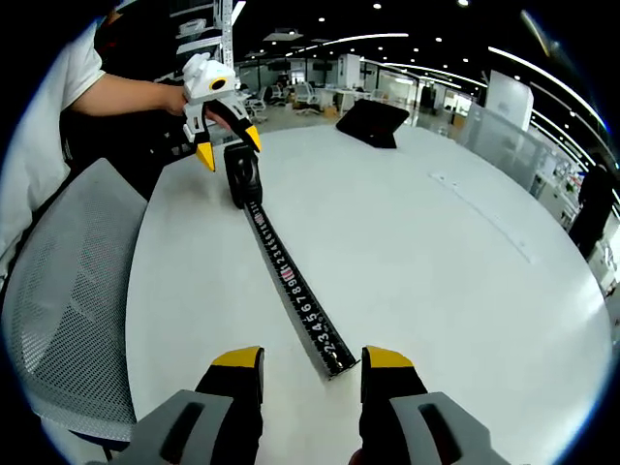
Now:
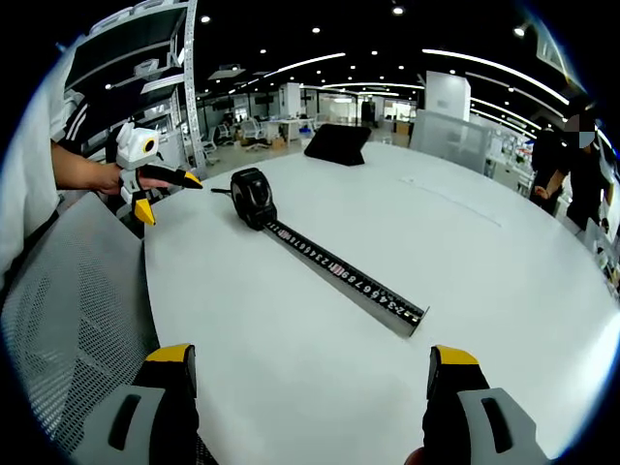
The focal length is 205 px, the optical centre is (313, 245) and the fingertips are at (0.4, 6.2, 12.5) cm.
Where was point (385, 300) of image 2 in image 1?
[318, 329]
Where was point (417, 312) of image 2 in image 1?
[347, 357]
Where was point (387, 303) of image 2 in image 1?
[319, 333]
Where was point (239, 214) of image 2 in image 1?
[230, 187]
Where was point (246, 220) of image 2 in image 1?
[233, 196]
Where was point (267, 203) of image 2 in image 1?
[252, 182]
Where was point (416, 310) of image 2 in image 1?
[347, 355]
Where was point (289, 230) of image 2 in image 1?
[264, 215]
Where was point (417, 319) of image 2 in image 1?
[342, 366]
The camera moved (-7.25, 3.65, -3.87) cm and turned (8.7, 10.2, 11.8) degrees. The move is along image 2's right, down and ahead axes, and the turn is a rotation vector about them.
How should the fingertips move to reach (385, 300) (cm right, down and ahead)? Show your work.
Match in image 1: (318, 329)
Lens distortion: small
Corrected for the turn = (318, 329) rotated by (-8.7, -10.2, -11.8) degrees = (302, 369)
Disparity in x = 302 − 385 = -83 px
Pixels from centre = 302 − 313 = -11 px
Depth = (focal length × move right − pixels from centre × move ahead) / disparity = (205 × (-7.25) − (-11) × (-3.87)) / (-83) = (-1486.25 − 42.57) / (-83) = -1528.82 / (-83) = 18.4 cm
Right of the camera ≈ 6.9 cm
Down from the camera ≈ 5.3 cm
Offset = (right, down, depth) − fingertips = (6.9, 5.3, 18.4) − (0.4, 6.2, 12.5) = (6.5, -0.9, 5.9) cm
Between the fingers? no
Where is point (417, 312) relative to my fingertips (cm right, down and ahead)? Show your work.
Match in image 1: (347, 357)
Lens distortion: significant, but it mostly cancels in the depth
Corrected for the turn = (347, 357) rotated by (-8.7, -10.2, -11.8) degrees = (339, 391)
Disparity in y = 391 − 312 = 79 px
Pixels from centre = 391 − 245 = 146 px
Depth = (focal length × move down − pixels from centre × move ahead) / disparity = (205 × 3.65 − 146 × (-3.87)) / 79 = (748.25 − (-565.02)) / 79 = 1313.27 / 79 = 16.6 cm
Right of the camera ≈ 9.6 cm
Down from the camera ≈ 6.2 cm
Offset = (right, down, depth) − fingertips = (9.6, 6.2, 16.6) − (0.4, 6.2, 12.5) = (9.2, 0.0, 4.1) cm
Between the fingers? no
